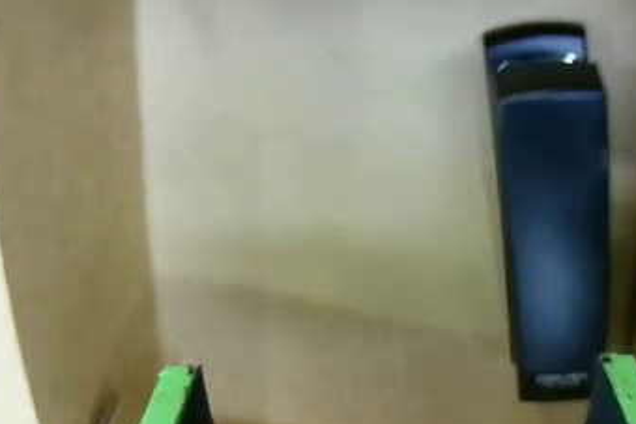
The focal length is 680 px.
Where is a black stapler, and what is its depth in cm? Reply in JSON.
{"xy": [547, 99], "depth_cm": 15.6}
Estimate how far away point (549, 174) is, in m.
0.17
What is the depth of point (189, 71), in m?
0.23
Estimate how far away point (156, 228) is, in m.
0.25
